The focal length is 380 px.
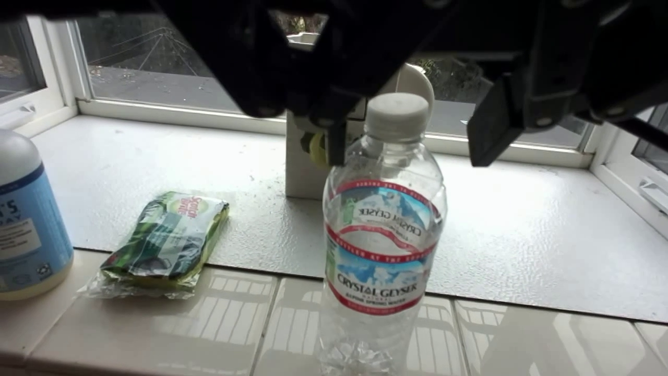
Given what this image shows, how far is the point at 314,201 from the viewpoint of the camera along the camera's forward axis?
0.585 metres

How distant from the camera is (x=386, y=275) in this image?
25.1cm

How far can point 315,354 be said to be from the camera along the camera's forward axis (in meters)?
0.353
